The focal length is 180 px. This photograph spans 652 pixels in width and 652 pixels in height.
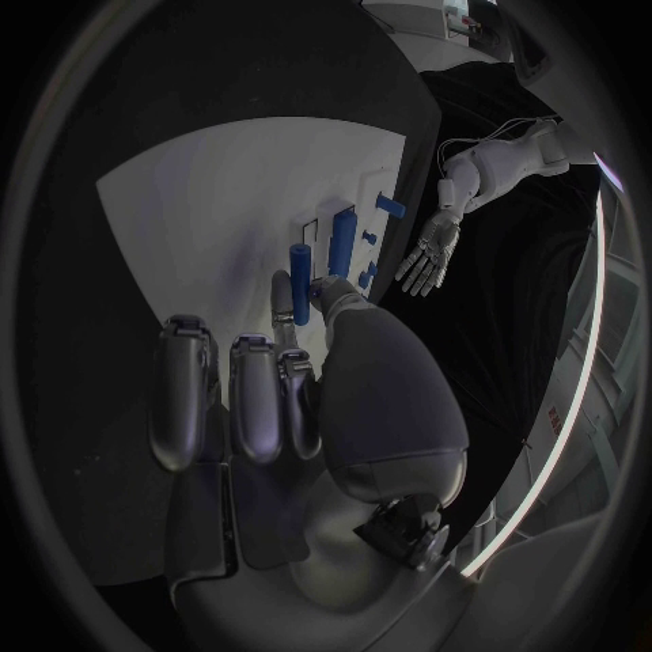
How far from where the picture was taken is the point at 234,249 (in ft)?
0.36

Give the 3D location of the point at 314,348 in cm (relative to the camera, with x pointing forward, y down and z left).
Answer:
(28.6, 2.9, 1.0)

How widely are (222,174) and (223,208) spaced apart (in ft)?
0.05

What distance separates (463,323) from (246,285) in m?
0.92

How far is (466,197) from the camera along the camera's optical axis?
0.30 meters

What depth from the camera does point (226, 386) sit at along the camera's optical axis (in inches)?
6.15

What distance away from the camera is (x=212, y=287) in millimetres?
107

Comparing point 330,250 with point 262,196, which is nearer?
point 262,196

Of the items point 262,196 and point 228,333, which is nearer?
point 262,196

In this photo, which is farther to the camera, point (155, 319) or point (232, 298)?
point (232, 298)

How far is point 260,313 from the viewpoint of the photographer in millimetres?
158

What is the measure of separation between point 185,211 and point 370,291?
0.46 metres

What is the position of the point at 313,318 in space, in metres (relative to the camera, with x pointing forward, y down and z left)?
(0.229, -0.006, 0.010)

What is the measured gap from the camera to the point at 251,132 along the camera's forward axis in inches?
3.19

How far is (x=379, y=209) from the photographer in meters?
0.27

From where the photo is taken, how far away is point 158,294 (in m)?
0.08

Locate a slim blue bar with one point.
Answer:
(300, 281)
